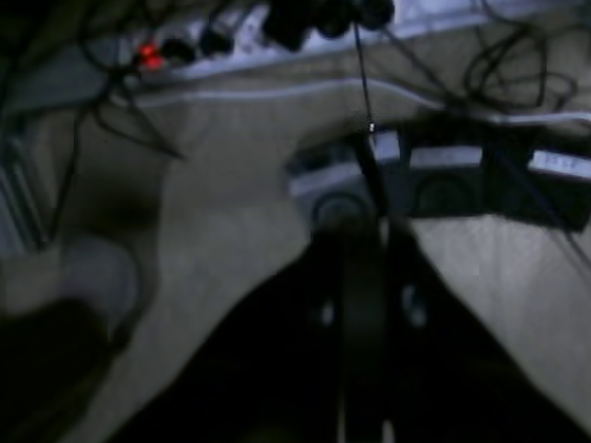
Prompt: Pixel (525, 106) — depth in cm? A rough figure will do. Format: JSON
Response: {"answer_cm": 28}

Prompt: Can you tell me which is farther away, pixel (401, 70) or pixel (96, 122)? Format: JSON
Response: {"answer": "pixel (96, 122)"}

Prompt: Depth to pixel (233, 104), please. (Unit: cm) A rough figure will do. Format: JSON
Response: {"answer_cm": 32}

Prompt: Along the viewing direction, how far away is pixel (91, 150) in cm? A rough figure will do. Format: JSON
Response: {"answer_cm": 35}

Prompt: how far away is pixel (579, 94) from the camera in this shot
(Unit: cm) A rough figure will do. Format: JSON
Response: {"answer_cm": 27}

